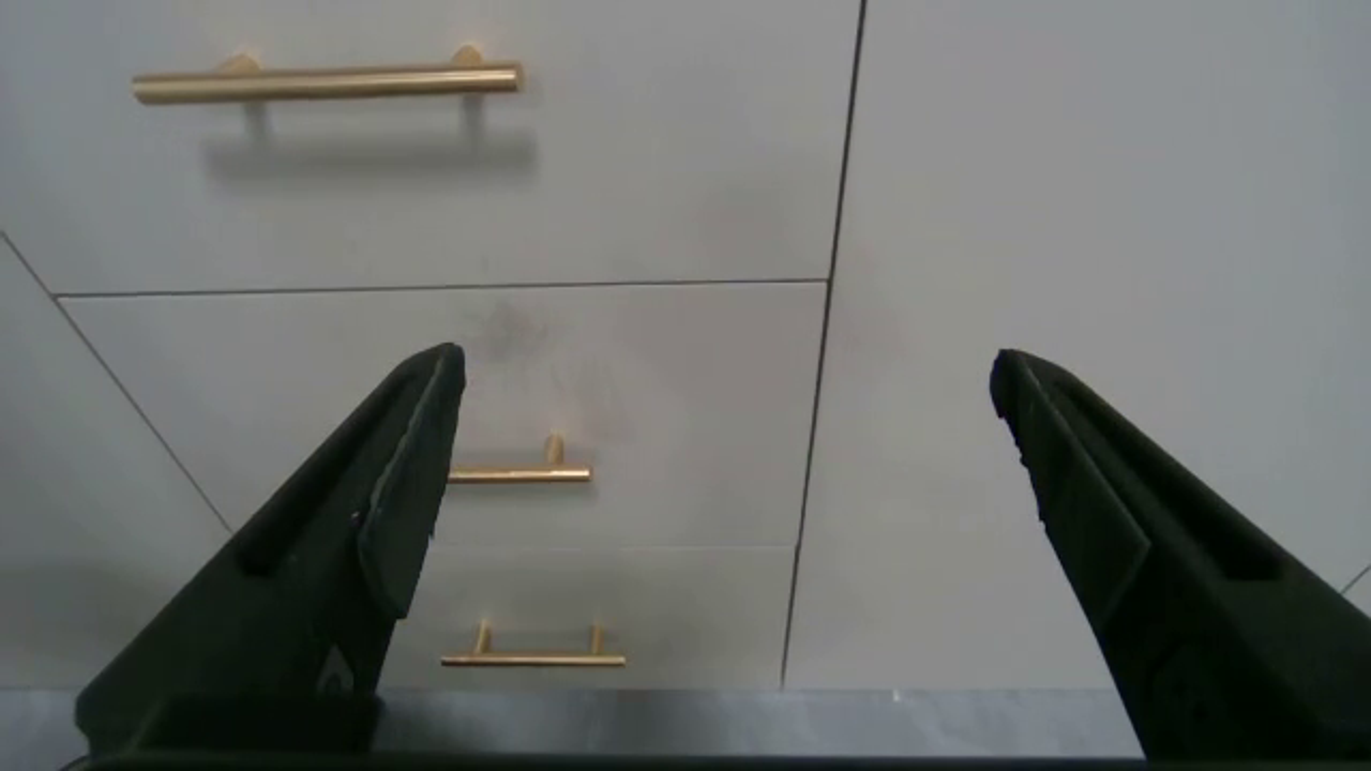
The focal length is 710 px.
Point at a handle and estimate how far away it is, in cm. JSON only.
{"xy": [236, 82], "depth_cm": 23.8}
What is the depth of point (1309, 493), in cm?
46.5
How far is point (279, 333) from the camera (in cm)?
35.1
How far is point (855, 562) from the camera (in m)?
0.50
